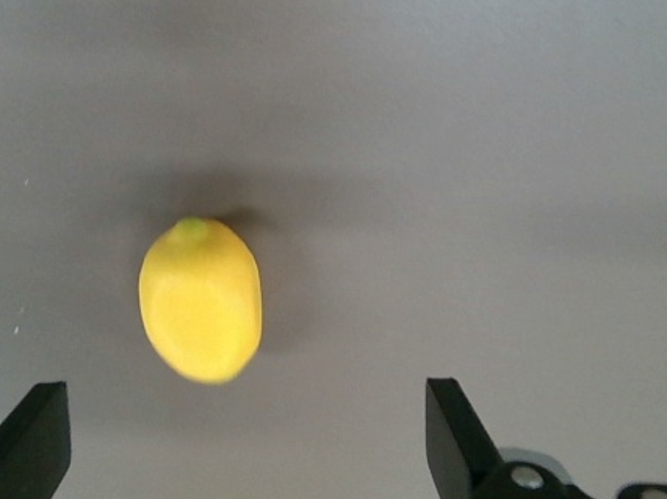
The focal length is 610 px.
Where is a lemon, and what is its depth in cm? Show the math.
Pixel: (201, 299)
Edges: (200, 219), (200, 380)
Apparent size = 380 - 219 = 161 px
True size ≈ 8.3 cm
Depth = focal length × true size / apparent size = 610 × 8.3 / 161 = 31.4 cm
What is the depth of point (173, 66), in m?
0.315
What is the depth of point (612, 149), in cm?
30.8
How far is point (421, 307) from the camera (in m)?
0.344
